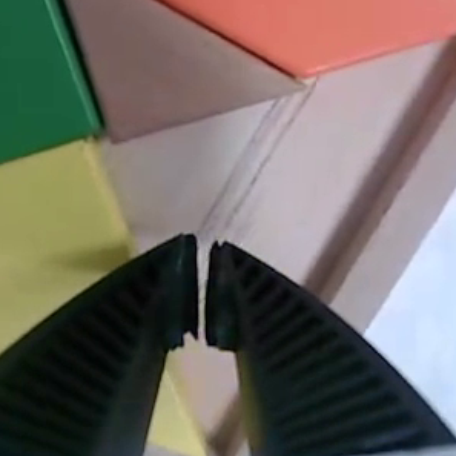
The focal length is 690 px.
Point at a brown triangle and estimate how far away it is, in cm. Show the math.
Location: (161, 72)
Opposite edges: (109, 131), (176, 12)
Size in the image = sqrt((176 - 109)^2 + (131 - 12)^2) = 137 px
True size: about 2.3 cm
Distance = focal length * true size / size in the image = 690 * 2.3 / 137 = 11.6 cm
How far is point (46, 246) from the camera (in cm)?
12.7
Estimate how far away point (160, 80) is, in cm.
11.8
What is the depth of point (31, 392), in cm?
9.2
